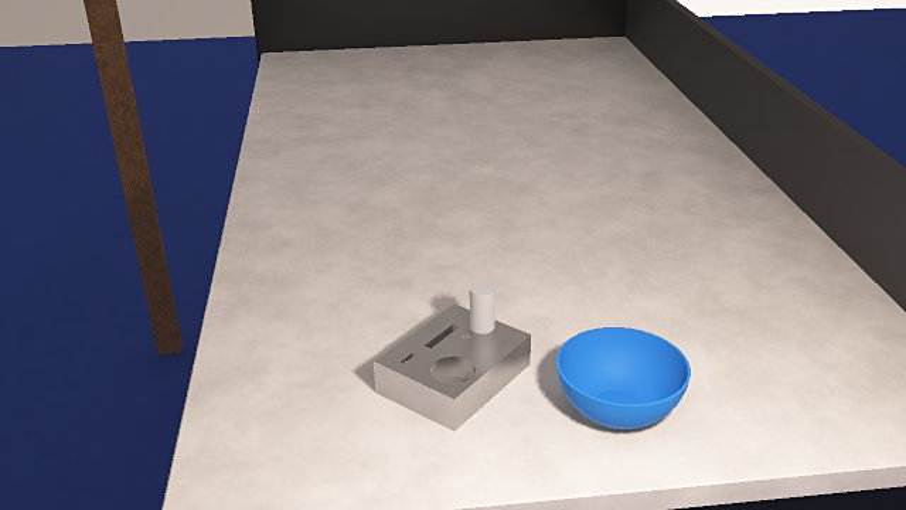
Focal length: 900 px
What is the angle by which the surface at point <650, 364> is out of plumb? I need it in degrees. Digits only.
30
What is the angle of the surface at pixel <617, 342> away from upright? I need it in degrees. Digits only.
15
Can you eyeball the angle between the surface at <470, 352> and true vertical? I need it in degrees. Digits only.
89
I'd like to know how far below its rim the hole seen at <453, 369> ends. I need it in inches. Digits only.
1
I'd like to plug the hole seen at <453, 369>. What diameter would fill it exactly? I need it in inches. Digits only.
2
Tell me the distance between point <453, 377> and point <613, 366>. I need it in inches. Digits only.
7
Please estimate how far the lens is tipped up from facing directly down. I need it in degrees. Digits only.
61
